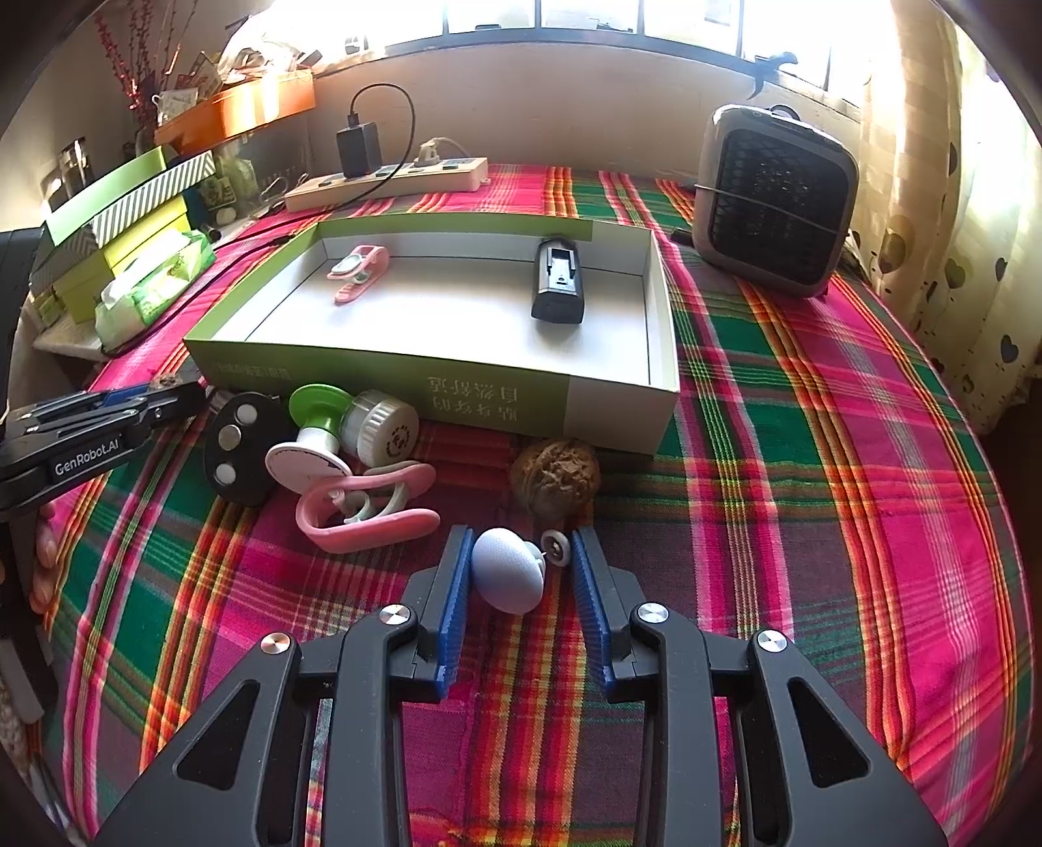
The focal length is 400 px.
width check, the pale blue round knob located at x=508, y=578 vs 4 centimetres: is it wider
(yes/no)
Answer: No.
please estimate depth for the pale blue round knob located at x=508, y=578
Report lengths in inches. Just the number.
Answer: 4.0
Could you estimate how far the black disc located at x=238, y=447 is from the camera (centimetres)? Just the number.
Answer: 12.7
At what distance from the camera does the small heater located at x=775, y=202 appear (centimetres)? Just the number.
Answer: 19.0
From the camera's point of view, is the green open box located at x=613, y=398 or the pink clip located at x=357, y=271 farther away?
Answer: pink clip
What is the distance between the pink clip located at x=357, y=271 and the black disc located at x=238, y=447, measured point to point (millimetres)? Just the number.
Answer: 137
